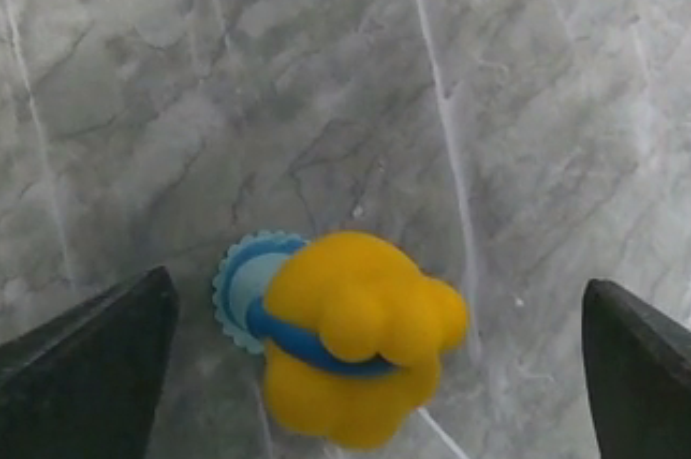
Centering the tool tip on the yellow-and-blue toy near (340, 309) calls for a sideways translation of 0.3 cm left.
